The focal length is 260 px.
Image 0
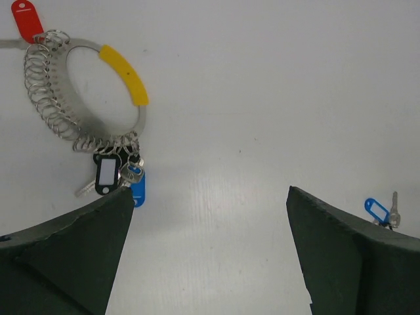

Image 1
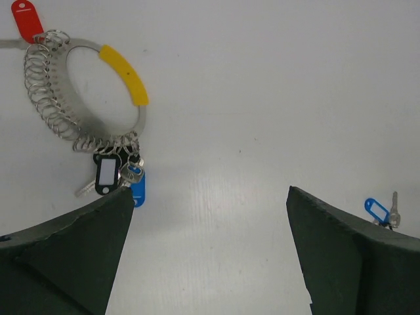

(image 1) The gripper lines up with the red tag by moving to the left.
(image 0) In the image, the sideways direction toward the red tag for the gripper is left.
